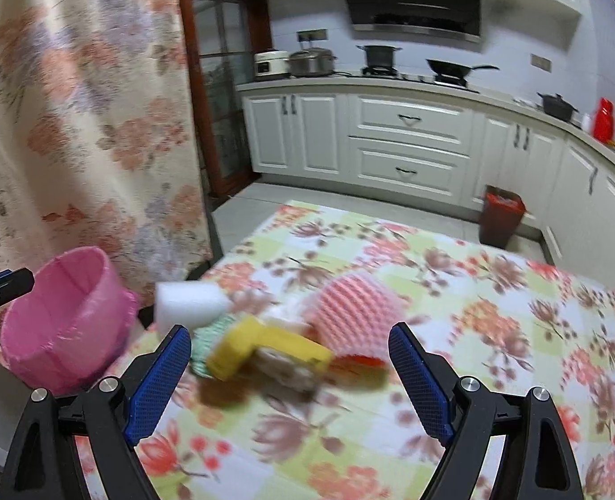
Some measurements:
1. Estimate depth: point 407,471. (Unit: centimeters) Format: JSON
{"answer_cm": 17.1}
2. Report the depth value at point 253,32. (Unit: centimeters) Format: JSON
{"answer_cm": 168.6}
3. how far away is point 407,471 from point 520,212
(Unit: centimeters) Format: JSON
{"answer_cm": 145.6}
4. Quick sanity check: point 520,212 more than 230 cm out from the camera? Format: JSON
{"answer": false}
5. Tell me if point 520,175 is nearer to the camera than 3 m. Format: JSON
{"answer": true}
